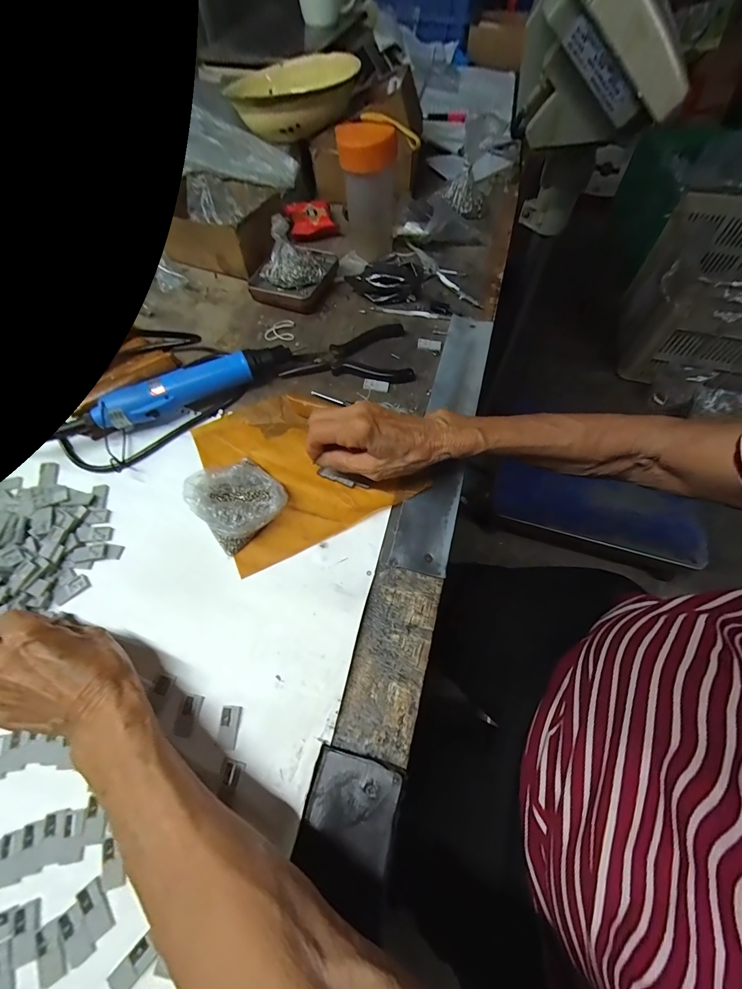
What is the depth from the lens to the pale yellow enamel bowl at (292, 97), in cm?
57.4
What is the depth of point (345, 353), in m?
0.435
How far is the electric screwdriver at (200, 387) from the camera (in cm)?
40.6
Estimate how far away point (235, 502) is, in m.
0.312
